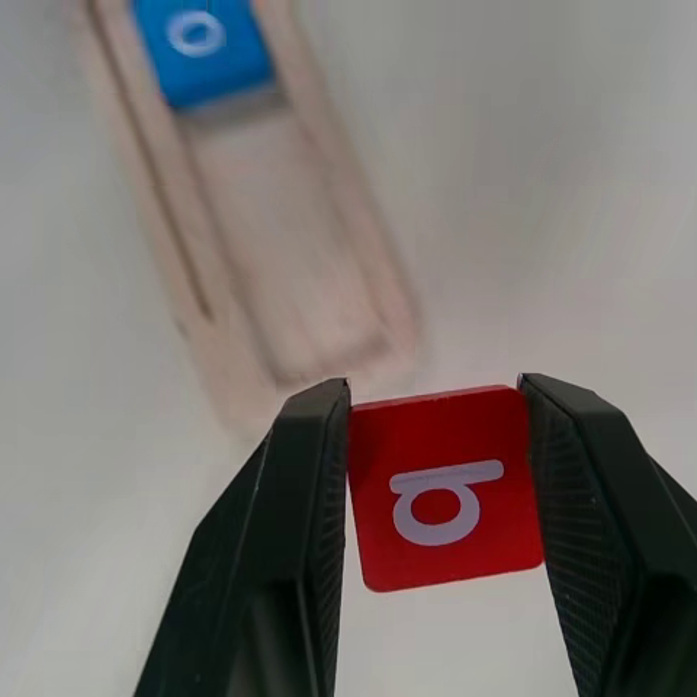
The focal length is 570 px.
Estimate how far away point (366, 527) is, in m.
0.103
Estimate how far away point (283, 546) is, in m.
0.060
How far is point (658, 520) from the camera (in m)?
0.062
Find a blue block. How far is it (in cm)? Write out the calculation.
Pixel: (206, 50)
Edges: (151, 57), (257, 26)
Span in pixels = sqrt((257 - 151)^2 + (57 - 26)^2) = 110 px
Physical span: about 3.3 cm
Depth = focal length * physical span / span in pixels = 570 * 3.3 / 110 = 17.1 cm
